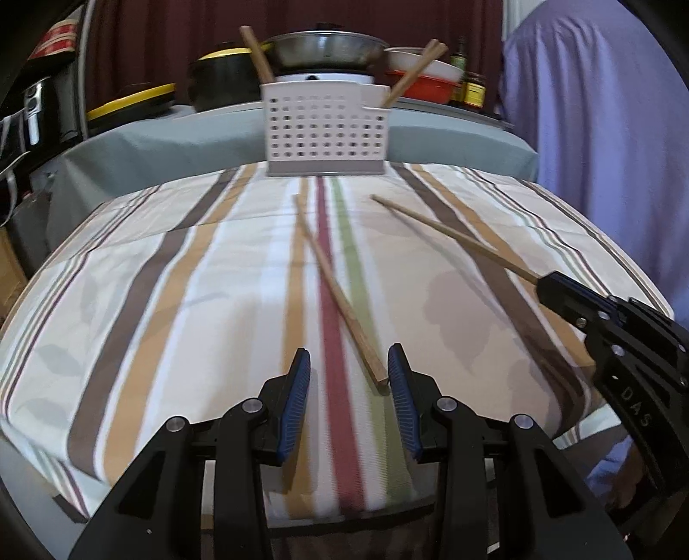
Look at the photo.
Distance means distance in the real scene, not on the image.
I'd like to know the distance between the point at (422, 142) and the point at (403, 385). Use a full sentence.
Answer: Going straight from the point at (422, 142) to the point at (403, 385) covers 547 millimeters.
the depth at the point at (403, 385)? Use a full sentence.
Answer: The point at (403, 385) appears at a camera distance of 90 millimeters.
Guess how far the point at (338, 375) is from the lens. Use a full sentence.
Answer: From the look of it, the point at (338, 375) is 127 millimeters from the camera.
How far back from the lens is the point at (352, 360)? Use a full sentence.
Answer: The estimated depth of the point at (352, 360) from the camera is 134 millimeters.
What is the distance between the point at (338, 375) and the point at (469, 297), measured point to point? Use a full sentence.
Answer: The actual distance between the point at (338, 375) and the point at (469, 297) is close to 111 millimeters.
Estimate depth: the point at (422, 142). Use a full sentence.
Answer: From the viewpoint of this photo, the point at (422, 142) is 486 millimeters away.
For this image, determine the depth of the point at (367, 197). Use a full sentence.
Answer: The range from the camera to the point at (367, 197) is 299 millimeters.
